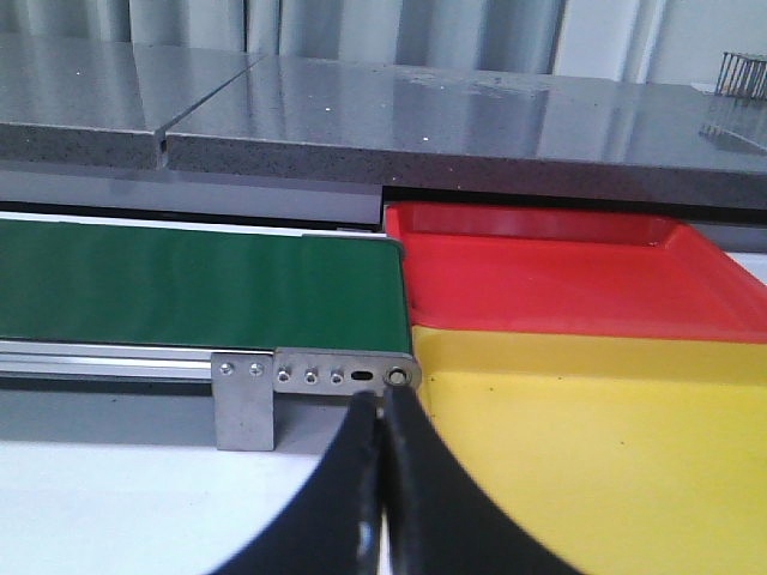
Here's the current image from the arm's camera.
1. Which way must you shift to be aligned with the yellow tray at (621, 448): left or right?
right
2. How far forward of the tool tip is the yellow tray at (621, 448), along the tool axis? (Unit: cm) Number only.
20.8
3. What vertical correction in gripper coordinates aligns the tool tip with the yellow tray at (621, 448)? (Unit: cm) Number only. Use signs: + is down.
15.8
